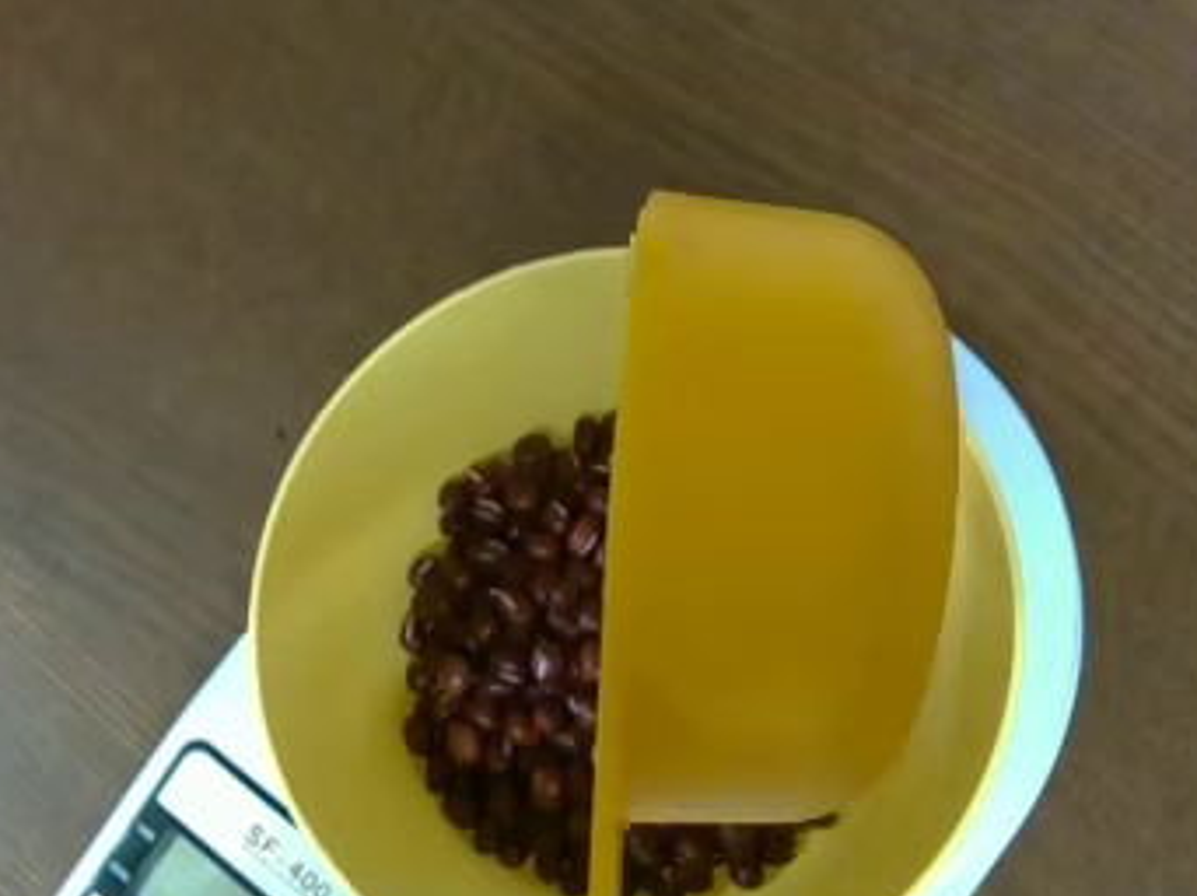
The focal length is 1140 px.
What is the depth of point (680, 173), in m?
0.281
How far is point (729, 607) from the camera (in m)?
0.100
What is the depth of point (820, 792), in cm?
10.8
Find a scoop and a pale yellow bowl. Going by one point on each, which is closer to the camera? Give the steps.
Scoop: pixel (789, 428), depth ≈ 10.1 cm
Pale yellow bowl: pixel (502, 365), depth ≈ 20.3 cm
Comparison: 10.1 < 20.3
Closer to the camera: scoop
